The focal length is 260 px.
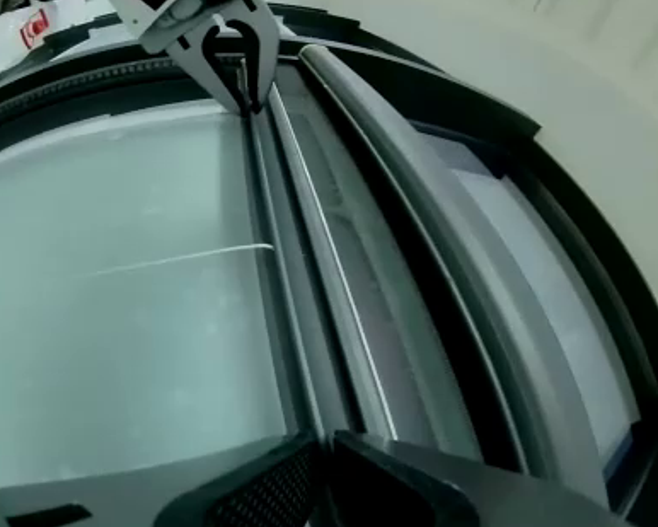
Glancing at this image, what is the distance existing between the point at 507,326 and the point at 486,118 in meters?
0.73

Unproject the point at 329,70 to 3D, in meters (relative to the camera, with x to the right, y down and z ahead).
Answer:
(0.003, -0.261, 0.315)

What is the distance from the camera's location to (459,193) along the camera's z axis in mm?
182

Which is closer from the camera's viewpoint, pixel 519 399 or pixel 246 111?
pixel 519 399

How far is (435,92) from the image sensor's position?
532 mm

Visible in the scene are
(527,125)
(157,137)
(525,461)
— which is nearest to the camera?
(525,461)

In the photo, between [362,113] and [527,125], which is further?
[527,125]

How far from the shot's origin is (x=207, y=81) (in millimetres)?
213

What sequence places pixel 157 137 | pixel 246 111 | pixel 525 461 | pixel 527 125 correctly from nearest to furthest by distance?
pixel 525 461, pixel 246 111, pixel 157 137, pixel 527 125

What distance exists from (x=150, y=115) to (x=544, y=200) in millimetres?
959

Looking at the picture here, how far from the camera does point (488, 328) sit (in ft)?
0.39

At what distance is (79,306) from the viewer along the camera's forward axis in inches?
5.82

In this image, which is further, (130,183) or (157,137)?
(157,137)

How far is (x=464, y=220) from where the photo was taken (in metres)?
0.16

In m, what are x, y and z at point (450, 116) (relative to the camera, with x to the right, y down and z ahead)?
(0.303, -0.375, 0.589)

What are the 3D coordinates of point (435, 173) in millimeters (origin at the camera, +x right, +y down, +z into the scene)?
(81, -71, 190)

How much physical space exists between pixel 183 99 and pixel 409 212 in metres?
0.44

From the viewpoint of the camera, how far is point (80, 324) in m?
0.14

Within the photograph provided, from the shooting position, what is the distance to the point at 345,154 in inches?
9.49

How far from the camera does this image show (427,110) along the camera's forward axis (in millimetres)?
564

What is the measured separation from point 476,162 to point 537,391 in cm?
77.7

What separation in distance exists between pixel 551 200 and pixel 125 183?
95.4 cm

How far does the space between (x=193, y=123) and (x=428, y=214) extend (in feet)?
1.25
